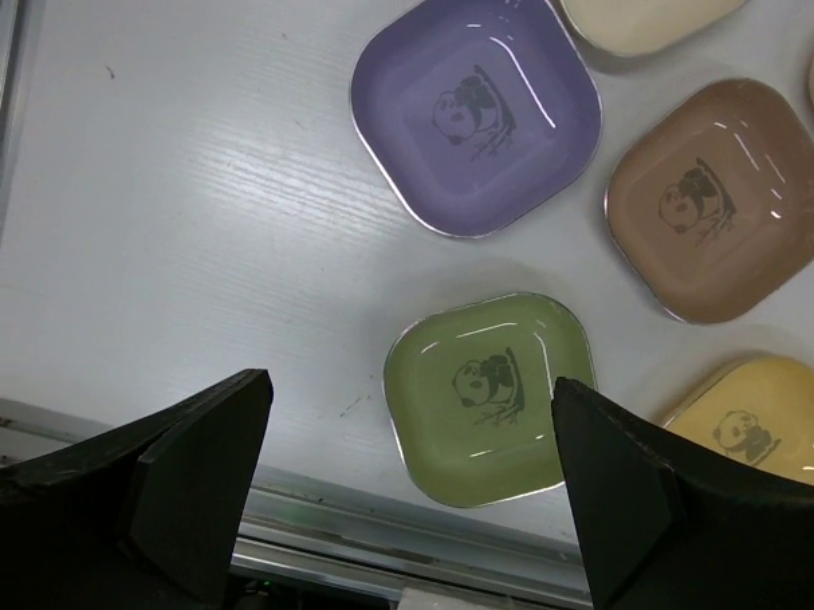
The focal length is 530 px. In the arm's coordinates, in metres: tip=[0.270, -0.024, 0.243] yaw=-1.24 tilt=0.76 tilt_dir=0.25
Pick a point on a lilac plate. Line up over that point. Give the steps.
Lilac plate: at (478, 110)
Going straight down, the gripper lands at: (395, 309)
Gap right in the picture ≈ 0.056 m
Gap up in the picture ≈ 0.137 m
Picture right, in the arm's axes = (cos(yaw), sin(yaw)) = (cos(-1.24), sin(-1.24)) = (0.325, -0.946)
Picture up, in the arm's axes = (-sin(yaw), cos(yaw)) = (0.946, 0.325)
Move = gap right × picture right + gap up × picture up = 0.056 × (0.325, -0.946) + 0.137 × (0.946, 0.325) = (0.148, -0.008) m
Target = tip + move = (0.270, -0.024) + (0.148, -0.008) = (0.418, -0.032) m
Length of the move = √(0.148² + (-0.008)²) = 0.148 m
Already lined up (within 0.02 m)? 0.148 ≥ 0.02, so no
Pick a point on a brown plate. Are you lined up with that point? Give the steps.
Brown plate: at (722, 200)
Going straight down, the gripper lands at: (395, 309)
Gap right in the picture ≈ 0.236 m
Gap up in the picture ≈ 0.081 m
Picture right, in the arm's axes = (cos(yaw), sin(yaw)) = (cos(-1.24), sin(-1.24)) = (0.325, -0.946)
Picture up, in the arm's axes = (-sin(yaw), cos(yaw)) = (0.946, 0.325)
Move = gap right × picture right + gap up × picture up = 0.236 × (0.325, -0.946) + 0.081 × (0.946, 0.325) = (0.153, -0.197) m
Target = tip + move = (0.270, -0.024) + (0.153, -0.197) = (0.423, -0.221) m
Length of the move = √(0.153² + (-0.197)²) = 0.249 m
Lined up (within 0.02 m)? 0.249 ≥ 0.02, so no
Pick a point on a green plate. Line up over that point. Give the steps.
Green plate: at (472, 372)
Going straight down, the gripper lands at: (395, 309)
Gap right in the picture ≈ 0.056 m
Gap up in the picture ≈ -0.046 m
Picture right, in the arm's axes = (cos(yaw), sin(yaw)) = (cos(-1.24), sin(-1.24)) = (0.325, -0.946)
Picture up, in the arm's axes = (-sin(yaw), cos(yaw)) = (0.946, 0.325)
Move = gap right × picture right + gap up × picture up = 0.056 × (0.325, -0.946) + (-0.046) × (0.946, 0.325) = (-0.025, -0.068) m
Target = tip + move = (0.270, -0.024) + (-0.025, -0.068) = (0.245, -0.092) m
Length of the move = √((-0.025)² + (-0.068)²) = 0.072 m
Already lined up (within 0.02 m)? 0.072 ≥ 0.02, so no
